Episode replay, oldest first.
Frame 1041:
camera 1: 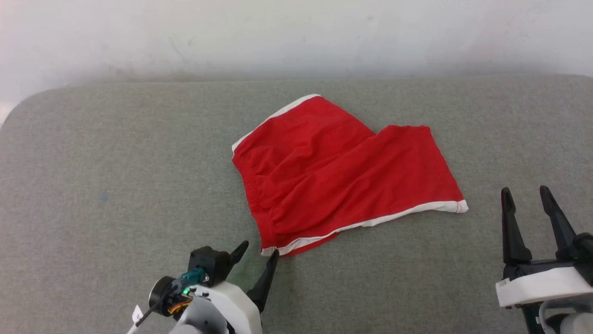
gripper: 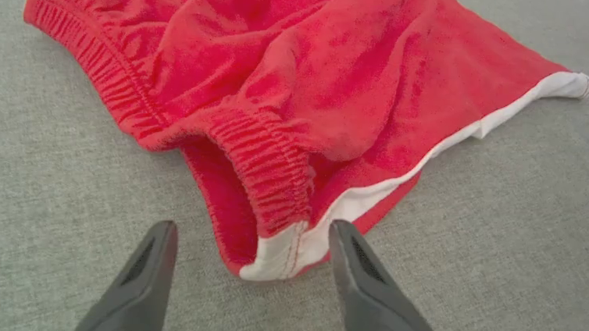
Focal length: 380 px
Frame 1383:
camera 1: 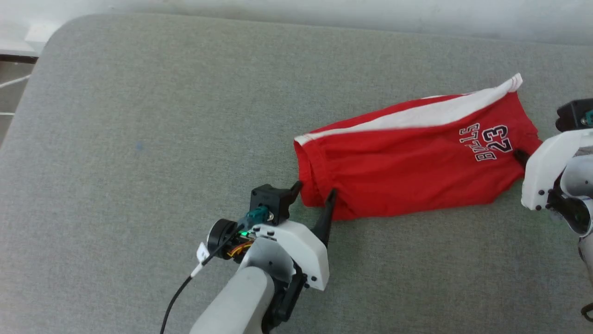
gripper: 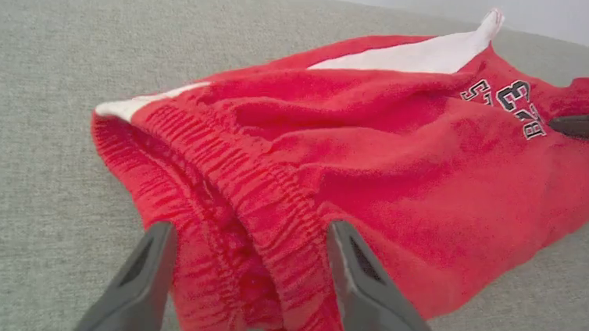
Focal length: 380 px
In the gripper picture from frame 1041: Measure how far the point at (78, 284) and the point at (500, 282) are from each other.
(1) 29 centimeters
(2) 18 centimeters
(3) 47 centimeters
2

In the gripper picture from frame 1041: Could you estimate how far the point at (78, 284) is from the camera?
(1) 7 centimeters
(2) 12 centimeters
2

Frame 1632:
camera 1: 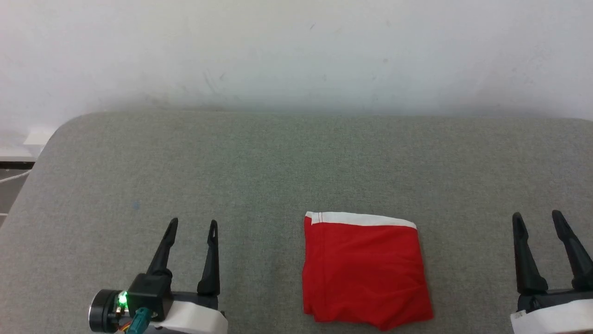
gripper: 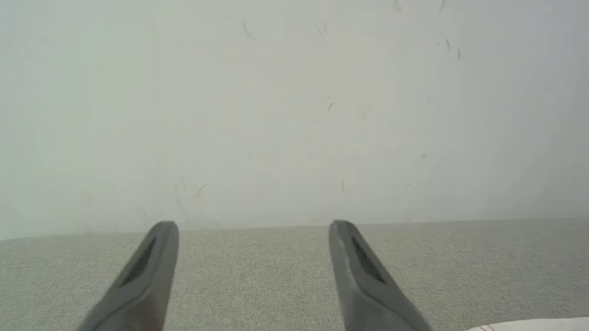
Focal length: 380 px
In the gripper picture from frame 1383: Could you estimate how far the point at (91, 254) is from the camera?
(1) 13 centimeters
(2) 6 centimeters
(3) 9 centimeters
1

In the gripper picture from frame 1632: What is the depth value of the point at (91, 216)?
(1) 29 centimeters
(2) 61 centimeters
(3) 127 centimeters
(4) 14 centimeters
2

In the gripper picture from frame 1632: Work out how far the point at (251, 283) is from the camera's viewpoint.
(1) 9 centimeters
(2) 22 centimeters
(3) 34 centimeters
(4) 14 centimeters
3

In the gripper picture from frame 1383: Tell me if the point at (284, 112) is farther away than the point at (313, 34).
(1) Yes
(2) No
2

